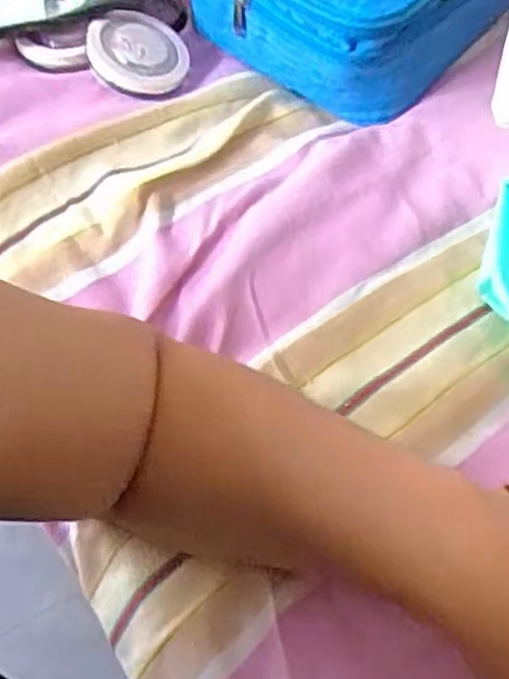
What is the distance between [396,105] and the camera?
518 millimetres

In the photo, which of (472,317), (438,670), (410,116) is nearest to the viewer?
(438,670)

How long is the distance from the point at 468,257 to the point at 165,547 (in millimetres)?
245

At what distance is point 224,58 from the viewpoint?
0.577 m

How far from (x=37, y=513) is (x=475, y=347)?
238 mm

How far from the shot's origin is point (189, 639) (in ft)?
1.100

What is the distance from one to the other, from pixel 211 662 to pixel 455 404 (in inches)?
6.90

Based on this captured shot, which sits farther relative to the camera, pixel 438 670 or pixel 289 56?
pixel 289 56

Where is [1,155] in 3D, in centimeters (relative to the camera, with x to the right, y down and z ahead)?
(-16.2, -11.8, 50.8)

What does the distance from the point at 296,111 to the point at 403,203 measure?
0.360 ft

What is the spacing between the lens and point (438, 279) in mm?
432

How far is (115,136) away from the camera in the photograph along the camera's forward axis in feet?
1.667

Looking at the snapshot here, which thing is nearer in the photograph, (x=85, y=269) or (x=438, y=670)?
(x=438, y=670)

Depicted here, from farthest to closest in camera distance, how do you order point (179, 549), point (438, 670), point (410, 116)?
point (410, 116), point (179, 549), point (438, 670)

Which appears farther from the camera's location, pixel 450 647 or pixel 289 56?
pixel 289 56

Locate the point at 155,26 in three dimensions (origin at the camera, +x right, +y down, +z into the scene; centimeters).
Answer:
(-7.0, -22.6, 56.7)

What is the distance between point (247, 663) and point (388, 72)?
1.218ft

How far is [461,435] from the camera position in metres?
0.369

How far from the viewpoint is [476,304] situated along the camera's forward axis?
1.372 feet

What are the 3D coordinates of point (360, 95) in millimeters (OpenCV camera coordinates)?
(72, -163, 506)

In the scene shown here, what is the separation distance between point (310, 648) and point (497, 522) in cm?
11.6

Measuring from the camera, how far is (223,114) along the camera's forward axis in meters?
0.516

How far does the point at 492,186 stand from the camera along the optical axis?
46.8 centimetres
